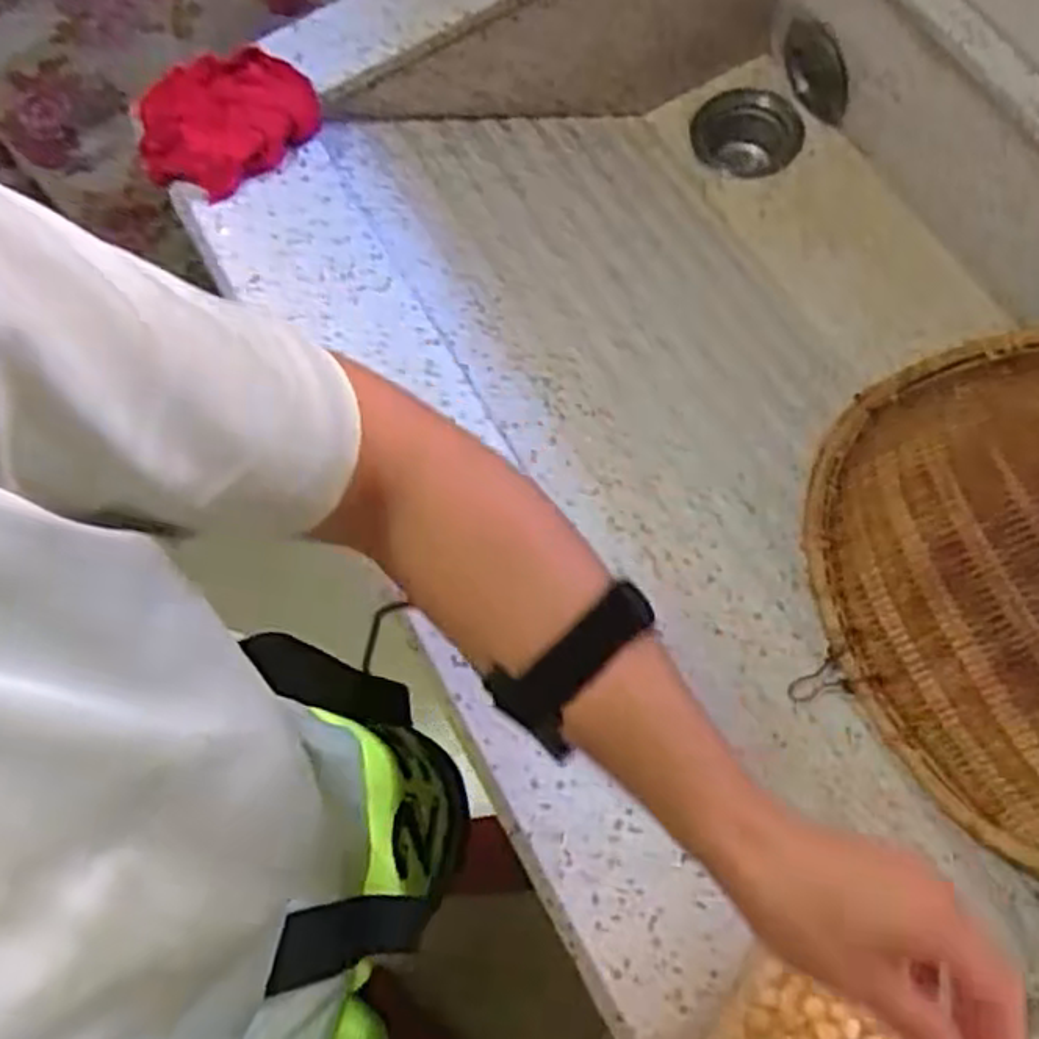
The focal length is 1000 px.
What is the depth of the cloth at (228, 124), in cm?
73.3
